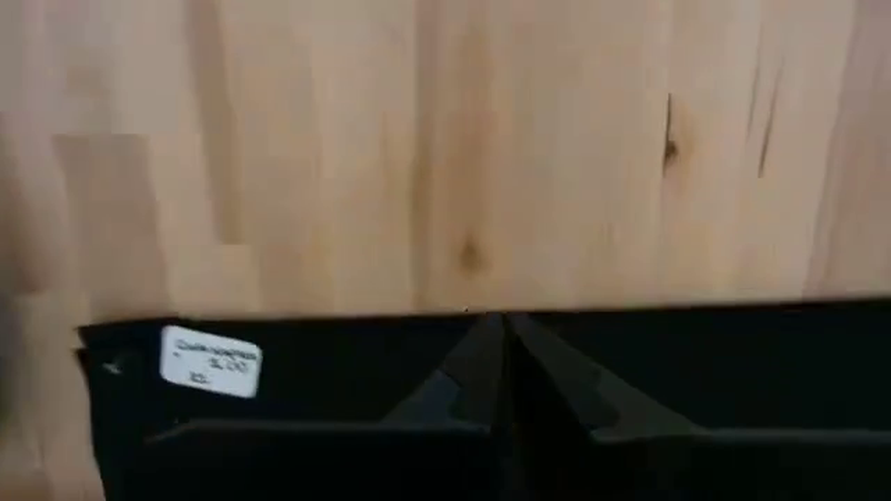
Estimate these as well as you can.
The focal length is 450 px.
(1) Please say whether the white label @ <210, 361> lies to the right of the robot's hand.
Solution: Nope
(2) What forward advance puts the fingertips level with the white label @ <210, 361>, in mm? Digits only.
Solution: 118
